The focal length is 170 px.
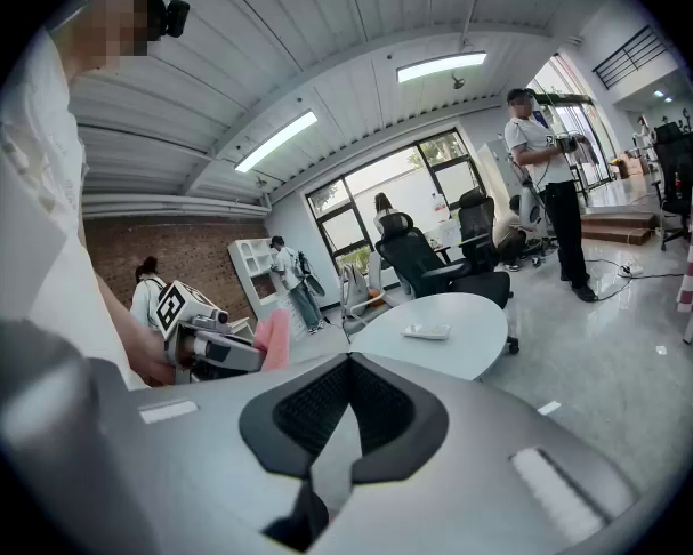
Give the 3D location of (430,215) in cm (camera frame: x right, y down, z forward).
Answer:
(167.5, -123.0, 306.9)

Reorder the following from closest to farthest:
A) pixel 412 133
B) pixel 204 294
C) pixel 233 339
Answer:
pixel 233 339 → pixel 204 294 → pixel 412 133

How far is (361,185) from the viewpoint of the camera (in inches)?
130.83

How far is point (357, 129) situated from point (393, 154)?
94.1 cm

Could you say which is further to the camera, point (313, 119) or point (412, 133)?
point (412, 133)

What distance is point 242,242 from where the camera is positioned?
104.29 inches

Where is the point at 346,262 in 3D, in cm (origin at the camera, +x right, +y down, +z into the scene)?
(-0.2, -34.6, 383.7)

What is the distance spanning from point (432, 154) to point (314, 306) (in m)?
3.709

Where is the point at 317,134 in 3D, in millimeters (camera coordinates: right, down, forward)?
(-475, -2282, 2236)

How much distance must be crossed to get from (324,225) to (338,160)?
55.42 inches

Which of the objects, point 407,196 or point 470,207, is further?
point 407,196

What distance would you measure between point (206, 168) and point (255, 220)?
1866 millimetres

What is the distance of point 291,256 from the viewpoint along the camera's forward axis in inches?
102.91

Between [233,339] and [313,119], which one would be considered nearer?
[233,339]

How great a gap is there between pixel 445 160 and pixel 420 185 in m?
0.771

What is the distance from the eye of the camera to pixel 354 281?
4.623ft

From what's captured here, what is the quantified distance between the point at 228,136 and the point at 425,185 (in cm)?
332.3

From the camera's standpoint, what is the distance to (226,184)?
2306 millimetres

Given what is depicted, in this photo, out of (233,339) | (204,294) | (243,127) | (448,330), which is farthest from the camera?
(204,294)

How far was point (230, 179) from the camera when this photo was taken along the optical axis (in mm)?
2302

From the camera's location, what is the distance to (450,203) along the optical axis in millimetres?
2877

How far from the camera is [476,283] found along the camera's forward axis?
3.195 feet

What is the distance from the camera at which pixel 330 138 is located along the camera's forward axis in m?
2.460
